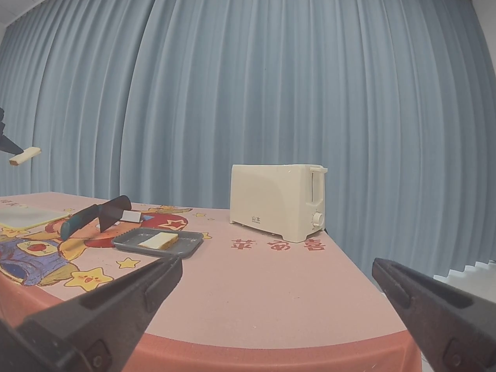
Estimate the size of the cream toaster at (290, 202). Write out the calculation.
Actual size ~ 23.8 cm
Edge pixels: (230, 200), (324, 204)
Size in pixels = sqrt((324 - 230)**2 + (204 - 200)**2) = 94 px
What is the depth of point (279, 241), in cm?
40.5
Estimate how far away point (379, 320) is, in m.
0.164
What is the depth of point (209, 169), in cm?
119.0
